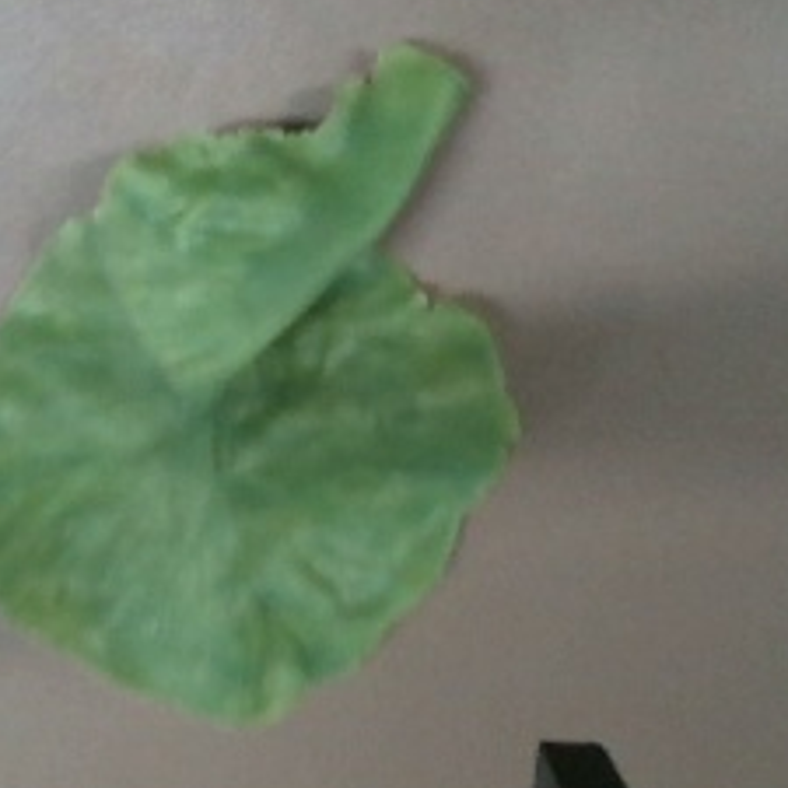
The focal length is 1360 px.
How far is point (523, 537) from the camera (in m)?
0.27
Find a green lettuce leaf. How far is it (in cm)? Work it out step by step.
Position in the image: (222, 439)
Edge pixels: (83, 657), (460, 79)
Span in pixels = √((460 − 83)² + (657 − 79)²) = 690 px
True span ≈ 14.1 cm
Depth = focal length × true span / span in pixels = 1360 × 14.1 / 690 = 27.8 cm
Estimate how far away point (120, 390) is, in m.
0.27
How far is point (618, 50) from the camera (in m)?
0.25
